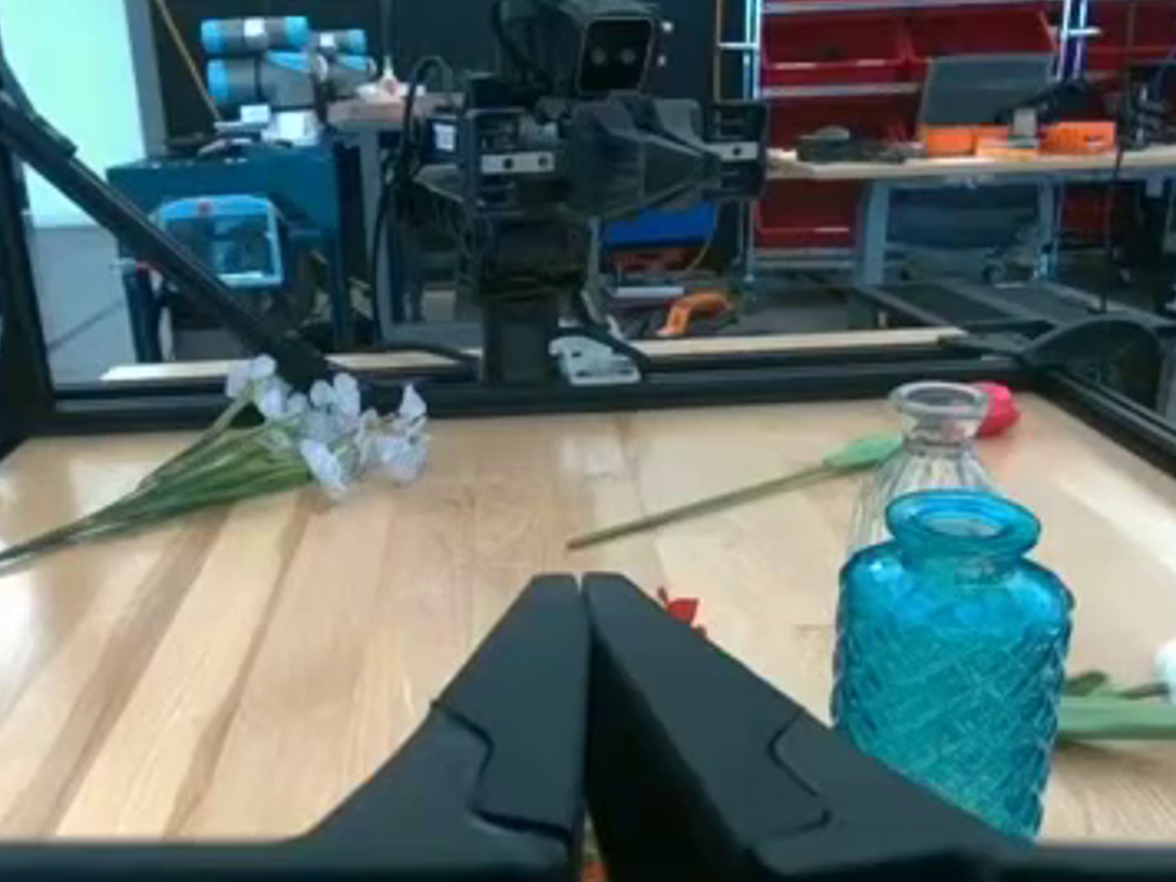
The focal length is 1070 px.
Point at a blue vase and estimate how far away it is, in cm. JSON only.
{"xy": [953, 609], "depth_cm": 24.6}
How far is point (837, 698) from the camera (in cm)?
27.4
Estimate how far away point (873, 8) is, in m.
4.378
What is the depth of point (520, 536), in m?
0.575
